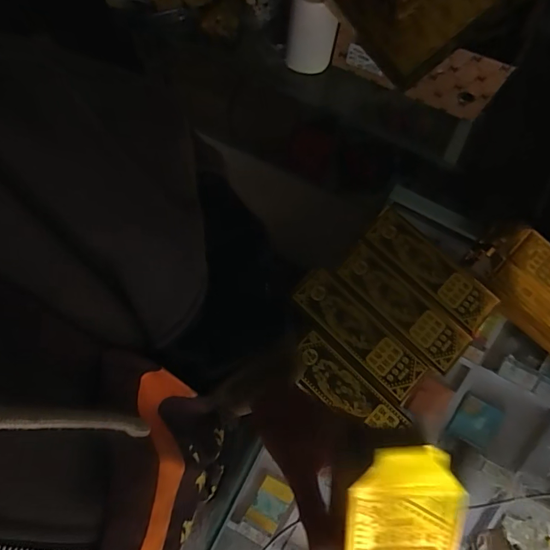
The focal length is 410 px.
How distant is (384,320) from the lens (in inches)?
20.70

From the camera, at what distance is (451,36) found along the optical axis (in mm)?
471

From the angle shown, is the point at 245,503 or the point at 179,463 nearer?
the point at 179,463

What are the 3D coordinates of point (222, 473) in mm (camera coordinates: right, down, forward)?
(-59, 226, 467)

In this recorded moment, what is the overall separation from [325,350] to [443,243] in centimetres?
26.3

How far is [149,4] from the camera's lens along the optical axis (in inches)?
24.36

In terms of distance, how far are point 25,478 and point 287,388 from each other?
0.20 metres

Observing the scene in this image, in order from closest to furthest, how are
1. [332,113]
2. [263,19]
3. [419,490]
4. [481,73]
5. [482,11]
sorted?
1. [419,490]
2. [482,11]
3. [481,73]
4. [263,19]
5. [332,113]

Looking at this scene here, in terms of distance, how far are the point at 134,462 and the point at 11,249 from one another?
0.14m

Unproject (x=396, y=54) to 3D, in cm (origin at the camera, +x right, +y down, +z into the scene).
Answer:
(14.6, -26.3, 49.1)

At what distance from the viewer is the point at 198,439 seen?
363 mm

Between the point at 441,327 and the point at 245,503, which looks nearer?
the point at 441,327

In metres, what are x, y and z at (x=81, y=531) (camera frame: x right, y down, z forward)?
(-0.099, 0.131, 0.210)

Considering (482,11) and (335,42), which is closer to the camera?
(482,11)

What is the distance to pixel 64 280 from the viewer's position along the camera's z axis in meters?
0.24

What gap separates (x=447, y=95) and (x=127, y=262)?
21.47 inches

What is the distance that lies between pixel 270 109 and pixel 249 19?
132 millimetres

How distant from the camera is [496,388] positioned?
61.0cm

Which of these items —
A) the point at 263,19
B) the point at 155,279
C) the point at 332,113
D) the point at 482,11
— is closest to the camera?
the point at 155,279

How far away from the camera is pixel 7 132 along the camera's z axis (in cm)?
20.6

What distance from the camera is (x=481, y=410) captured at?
615mm

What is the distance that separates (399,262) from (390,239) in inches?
1.35

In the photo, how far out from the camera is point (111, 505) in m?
0.23
